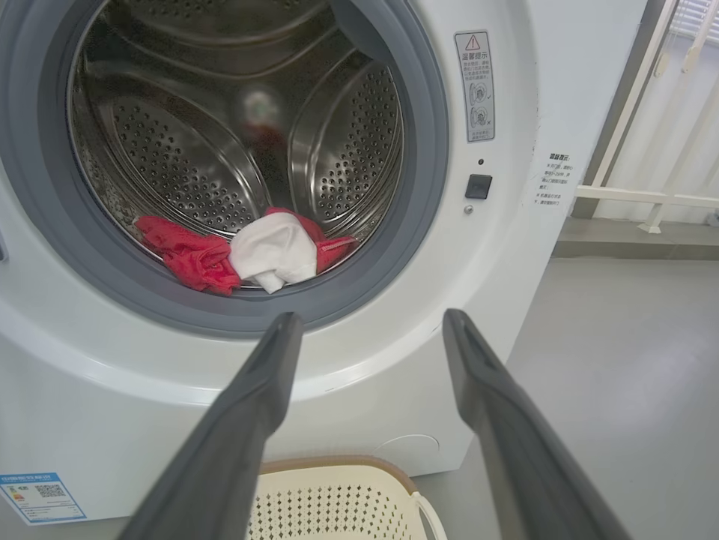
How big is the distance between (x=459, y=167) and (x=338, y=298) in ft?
0.54

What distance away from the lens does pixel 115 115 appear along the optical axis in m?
0.57

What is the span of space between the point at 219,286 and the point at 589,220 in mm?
1687

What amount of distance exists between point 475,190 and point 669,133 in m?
1.61

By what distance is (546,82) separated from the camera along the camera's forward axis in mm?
275

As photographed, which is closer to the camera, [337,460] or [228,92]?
[337,460]

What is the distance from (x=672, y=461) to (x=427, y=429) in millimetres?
529

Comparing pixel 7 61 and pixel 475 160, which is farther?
pixel 475 160

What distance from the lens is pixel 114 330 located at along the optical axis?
329mm

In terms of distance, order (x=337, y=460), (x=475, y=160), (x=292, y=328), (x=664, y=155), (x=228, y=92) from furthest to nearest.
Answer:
(x=664, y=155) > (x=228, y=92) > (x=337, y=460) > (x=475, y=160) > (x=292, y=328)

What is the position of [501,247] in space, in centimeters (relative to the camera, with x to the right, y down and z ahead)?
(13.6, -2.1, 34.5)

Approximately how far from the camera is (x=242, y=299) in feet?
1.27

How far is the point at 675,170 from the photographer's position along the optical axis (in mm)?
1436

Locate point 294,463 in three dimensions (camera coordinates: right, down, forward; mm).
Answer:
(-75, 225, 413)

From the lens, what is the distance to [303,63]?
55.5 centimetres

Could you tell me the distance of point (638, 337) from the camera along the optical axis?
3.092ft

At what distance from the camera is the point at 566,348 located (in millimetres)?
884

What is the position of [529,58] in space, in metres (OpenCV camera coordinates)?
(0.126, -0.157, 0.270)

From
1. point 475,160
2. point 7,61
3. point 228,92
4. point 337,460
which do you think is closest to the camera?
point 7,61

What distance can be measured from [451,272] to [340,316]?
12.1 centimetres

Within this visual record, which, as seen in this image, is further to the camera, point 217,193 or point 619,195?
point 619,195

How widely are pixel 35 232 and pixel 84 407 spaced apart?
17.3 cm

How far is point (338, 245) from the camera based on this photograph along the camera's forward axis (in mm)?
420
